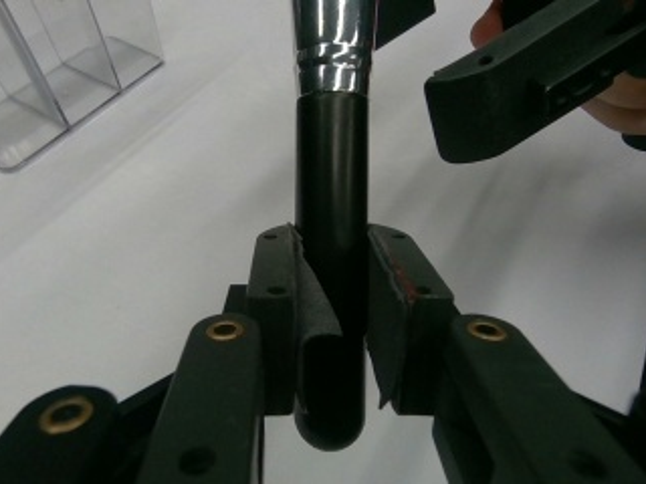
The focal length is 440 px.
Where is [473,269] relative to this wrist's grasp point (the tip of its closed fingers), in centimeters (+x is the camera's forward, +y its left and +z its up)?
(9.5, -6.9, -0.5)

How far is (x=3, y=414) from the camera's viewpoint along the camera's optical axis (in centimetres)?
15.6

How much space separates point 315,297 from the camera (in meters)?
0.079

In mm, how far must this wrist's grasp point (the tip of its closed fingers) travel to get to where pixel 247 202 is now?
120

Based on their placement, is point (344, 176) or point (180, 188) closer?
point (344, 176)

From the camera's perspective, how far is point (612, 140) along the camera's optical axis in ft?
0.881

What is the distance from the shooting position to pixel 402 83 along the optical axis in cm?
28.7

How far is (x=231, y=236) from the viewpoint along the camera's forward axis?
0.690 feet

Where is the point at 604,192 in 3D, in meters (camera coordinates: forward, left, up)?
(0.243, -0.148, 0.026)

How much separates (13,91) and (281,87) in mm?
149

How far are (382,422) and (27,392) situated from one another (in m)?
0.138

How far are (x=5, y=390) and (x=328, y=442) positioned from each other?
143 millimetres

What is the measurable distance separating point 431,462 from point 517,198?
0.142 metres

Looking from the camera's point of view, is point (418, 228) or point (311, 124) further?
point (418, 228)

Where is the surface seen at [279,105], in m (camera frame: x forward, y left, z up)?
(0.269, 0.027, 0.084)

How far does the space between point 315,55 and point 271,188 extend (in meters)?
0.148

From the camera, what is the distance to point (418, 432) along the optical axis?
0.542ft

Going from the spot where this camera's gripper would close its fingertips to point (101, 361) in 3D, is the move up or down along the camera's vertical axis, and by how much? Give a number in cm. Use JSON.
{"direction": "down", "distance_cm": 4.1}

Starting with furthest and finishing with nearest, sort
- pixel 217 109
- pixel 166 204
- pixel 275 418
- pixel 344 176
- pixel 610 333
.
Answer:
pixel 217 109 > pixel 166 204 > pixel 610 333 > pixel 275 418 > pixel 344 176

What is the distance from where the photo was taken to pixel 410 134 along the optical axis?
26.0 centimetres

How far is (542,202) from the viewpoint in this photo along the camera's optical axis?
0.237 meters

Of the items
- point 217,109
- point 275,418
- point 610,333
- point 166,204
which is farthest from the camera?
point 217,109

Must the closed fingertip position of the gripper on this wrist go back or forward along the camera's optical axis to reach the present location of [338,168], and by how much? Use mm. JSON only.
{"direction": "back", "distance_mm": 29}

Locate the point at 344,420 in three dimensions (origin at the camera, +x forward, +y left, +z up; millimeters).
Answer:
(92, -4, -37)

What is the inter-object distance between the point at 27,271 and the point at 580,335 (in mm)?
247

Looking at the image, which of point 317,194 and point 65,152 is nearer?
point 317,194

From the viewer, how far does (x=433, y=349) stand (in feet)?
0.231
